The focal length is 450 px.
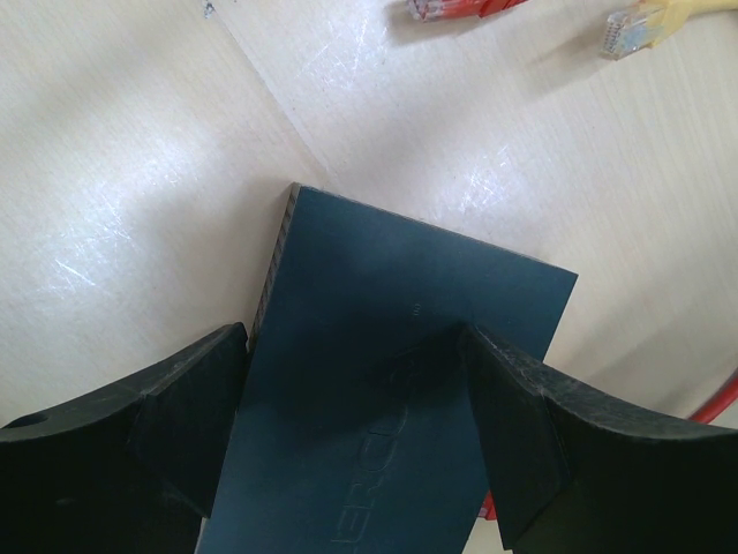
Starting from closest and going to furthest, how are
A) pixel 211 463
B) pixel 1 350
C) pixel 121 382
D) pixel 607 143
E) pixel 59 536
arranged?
pixel 59 536 → pixel 121 382 → pixel 211 463 → pixel 1 350 → pixel 607 143

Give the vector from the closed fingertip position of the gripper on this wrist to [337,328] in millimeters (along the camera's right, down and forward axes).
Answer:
(-5, -3, -14)

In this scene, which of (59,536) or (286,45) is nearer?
(59,536)

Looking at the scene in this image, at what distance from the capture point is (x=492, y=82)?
0.15 m

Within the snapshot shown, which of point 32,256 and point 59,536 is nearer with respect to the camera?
point 59,536

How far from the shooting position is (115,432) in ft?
0.24

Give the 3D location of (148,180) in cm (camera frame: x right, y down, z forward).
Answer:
(-6.8, -3.1, 13.6)

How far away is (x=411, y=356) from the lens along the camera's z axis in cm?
14.3

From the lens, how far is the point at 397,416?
14.8 centimetres

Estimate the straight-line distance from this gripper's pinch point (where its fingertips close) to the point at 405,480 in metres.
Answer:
0.06

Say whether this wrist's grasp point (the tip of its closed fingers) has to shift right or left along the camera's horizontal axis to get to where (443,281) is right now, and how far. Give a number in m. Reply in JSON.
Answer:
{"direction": "right", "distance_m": 0.028}

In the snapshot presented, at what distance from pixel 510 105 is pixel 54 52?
0.14 meters

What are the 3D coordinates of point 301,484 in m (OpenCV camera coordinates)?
(-0.023, 0.065, 0.147)

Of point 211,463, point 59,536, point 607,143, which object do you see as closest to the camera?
point 59,536

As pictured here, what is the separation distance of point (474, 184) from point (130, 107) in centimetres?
11.3

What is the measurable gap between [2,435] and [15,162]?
0.326ft

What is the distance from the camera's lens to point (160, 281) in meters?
0.14

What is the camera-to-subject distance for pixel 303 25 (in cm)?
13.5

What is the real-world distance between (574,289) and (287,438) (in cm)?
12.7

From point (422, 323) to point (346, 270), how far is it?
0.03 metres

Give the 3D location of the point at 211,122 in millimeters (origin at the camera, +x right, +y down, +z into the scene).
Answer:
(-49, -49, 136)

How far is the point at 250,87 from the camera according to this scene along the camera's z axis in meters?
0.14

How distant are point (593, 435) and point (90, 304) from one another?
0.14 m

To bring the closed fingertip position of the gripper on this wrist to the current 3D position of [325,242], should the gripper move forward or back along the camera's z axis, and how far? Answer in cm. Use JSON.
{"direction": "back", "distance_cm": 2.1}

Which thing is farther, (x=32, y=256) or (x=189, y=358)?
(x=32, y=256)

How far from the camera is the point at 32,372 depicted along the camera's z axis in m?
0.14

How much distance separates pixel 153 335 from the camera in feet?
0.49
